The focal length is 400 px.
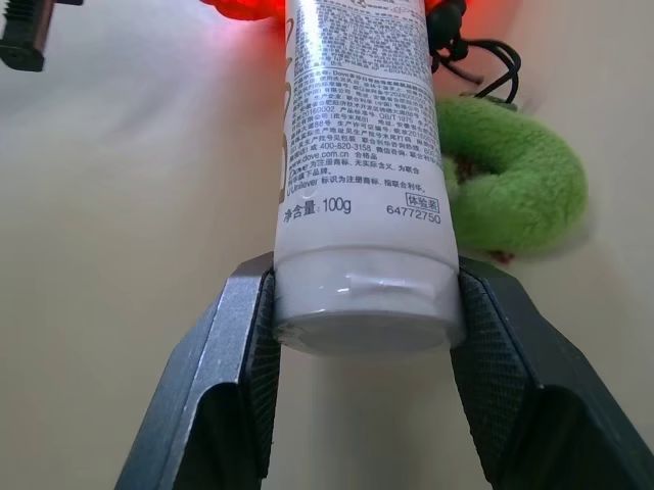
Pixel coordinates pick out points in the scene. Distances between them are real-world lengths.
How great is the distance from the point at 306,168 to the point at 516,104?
0.406 ft

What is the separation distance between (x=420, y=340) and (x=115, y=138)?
17.3cm

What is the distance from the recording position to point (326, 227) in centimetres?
7.8

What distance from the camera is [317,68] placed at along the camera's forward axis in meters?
0.101

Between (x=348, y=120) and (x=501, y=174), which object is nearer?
(x=348, y=120)

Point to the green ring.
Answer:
(514, 182)

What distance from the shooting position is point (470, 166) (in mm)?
143

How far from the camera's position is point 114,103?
203mm

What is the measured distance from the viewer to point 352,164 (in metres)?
0.084

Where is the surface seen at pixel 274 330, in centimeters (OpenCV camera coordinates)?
(-0.9, 1.7, 7.8)

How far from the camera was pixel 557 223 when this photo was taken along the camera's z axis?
4.84 inches

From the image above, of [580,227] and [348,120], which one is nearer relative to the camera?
[348,120]

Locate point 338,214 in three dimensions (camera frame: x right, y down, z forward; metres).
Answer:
(0.003, -0.006, 0.079)

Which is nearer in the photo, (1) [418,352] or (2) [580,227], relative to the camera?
(1) [418,352]

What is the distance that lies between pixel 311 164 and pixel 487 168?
0.080 meters

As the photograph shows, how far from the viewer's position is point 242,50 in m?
0.217

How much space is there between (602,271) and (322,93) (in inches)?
4.06

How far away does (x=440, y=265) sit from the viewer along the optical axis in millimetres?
78
